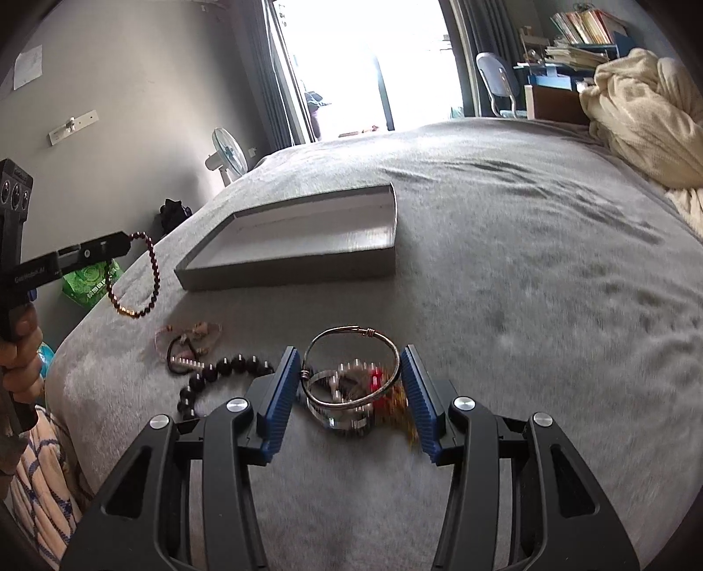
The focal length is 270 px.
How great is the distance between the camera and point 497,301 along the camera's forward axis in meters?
0.21

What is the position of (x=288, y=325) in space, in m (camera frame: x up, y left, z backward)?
(-0.034, 0.056, -0.246)

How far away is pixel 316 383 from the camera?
18.8 cm

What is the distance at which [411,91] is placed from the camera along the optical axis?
2.11 metres

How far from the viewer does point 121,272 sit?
1013 millimetres

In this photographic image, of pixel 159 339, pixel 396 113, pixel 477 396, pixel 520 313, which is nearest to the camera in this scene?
pixel 477 396

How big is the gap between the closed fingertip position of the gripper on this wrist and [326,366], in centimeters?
7.8

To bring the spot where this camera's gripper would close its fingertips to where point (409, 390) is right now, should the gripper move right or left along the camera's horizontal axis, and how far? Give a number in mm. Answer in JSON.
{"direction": "right", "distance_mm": 23}

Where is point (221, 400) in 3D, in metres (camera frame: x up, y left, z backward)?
(-0.089, 0.100, -0.184)

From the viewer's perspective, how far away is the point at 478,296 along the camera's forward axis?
0.22 metres

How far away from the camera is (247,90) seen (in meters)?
2.01

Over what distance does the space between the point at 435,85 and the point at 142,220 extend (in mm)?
2699

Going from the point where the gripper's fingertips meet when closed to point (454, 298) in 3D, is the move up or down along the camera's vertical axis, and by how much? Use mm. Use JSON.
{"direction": "up", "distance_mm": 27}

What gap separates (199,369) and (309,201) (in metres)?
0.31

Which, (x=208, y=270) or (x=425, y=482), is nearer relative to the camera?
(x=425, y=482)

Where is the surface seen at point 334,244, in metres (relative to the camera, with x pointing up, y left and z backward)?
(0.056, 0.018, -0.347)

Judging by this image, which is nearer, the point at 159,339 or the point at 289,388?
the point at 289,388

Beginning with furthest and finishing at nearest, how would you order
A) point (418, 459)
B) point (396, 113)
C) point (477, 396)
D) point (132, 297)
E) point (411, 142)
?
point (396, 113)
point (411, 142)
point (132, 297)
point (477, 396)
point (418, 459)

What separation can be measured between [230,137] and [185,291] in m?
1.77

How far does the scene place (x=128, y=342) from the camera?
266 millimetres

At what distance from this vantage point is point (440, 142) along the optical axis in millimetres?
692

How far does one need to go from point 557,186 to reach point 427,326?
421mm

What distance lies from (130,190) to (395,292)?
1.70 meters

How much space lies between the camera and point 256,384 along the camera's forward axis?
0.09 m

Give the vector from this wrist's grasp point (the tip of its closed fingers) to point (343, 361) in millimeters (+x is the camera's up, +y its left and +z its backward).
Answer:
(-19, 4, -73)

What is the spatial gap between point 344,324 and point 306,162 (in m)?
0.73
